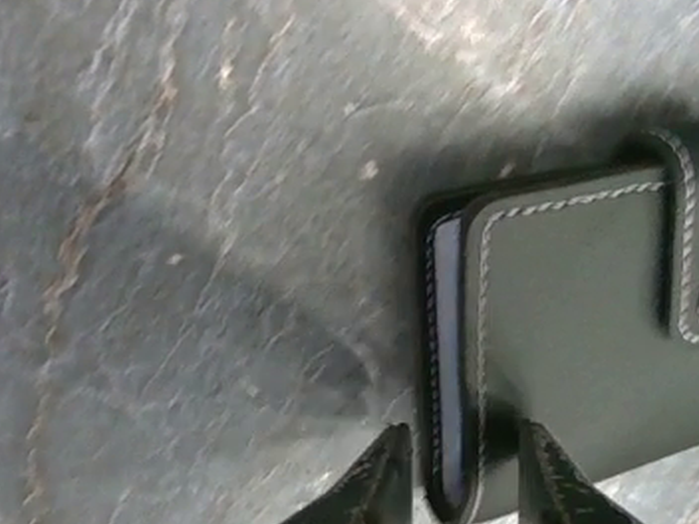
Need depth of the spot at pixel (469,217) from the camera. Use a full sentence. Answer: Judging by eye, the spot at pixel (469,217) is 122 millimetres from the camera.
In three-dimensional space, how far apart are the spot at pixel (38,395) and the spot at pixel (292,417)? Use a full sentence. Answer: A straight line from the spot at pixel (38,395) to the spot at pixel (292,417) would be 43 millimetres long.
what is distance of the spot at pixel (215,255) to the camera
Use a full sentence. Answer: Relative to the camera, the spot at pixel (215,255) sits at a depth of 129 millimetres.
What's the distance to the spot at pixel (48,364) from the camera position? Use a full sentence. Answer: The z-distance from the camera to the spot at pixel (48,364) is 128 millimetres.
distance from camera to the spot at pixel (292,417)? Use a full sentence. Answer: The picture puts the spot at pixel (292,417) at a depth of 148 millimetres.
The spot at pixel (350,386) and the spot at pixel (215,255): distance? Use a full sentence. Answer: The actual distance between the spot at pixel (350,386) and the spot at pixel (215,255) is close to 38 millimetres.
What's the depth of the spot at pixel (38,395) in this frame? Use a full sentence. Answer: In camera coordinates, the spot at pixel (38,395) has a depth of 130 millimetres.
